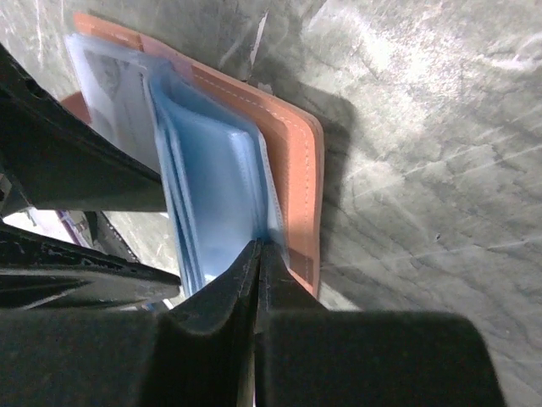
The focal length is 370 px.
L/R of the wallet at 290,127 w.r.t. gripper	Right.
